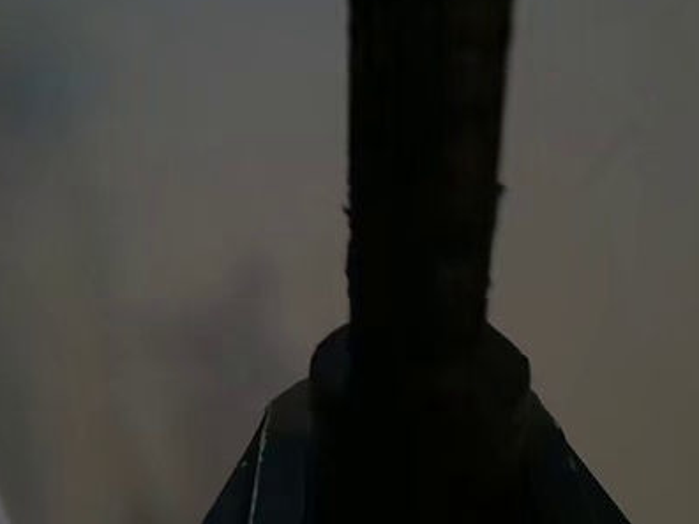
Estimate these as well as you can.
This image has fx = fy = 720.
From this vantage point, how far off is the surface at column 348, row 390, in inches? approximately 2.8 inches
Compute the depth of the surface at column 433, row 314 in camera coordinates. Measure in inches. approximately 2.6 inches
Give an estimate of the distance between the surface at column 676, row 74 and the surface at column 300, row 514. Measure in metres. approximately 0.214 metres
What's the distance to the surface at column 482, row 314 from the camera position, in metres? approximately 0.069 metres
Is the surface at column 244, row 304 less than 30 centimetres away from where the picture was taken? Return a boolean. false
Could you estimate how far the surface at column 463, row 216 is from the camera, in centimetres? approximately 6.5 centimetres
